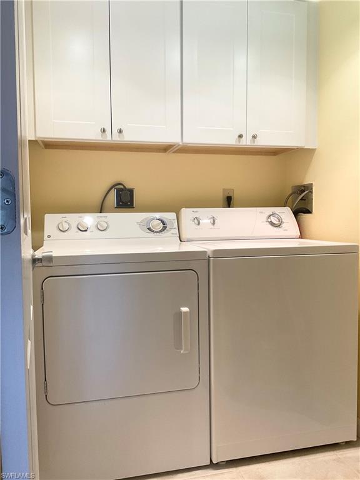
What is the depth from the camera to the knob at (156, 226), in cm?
201.4
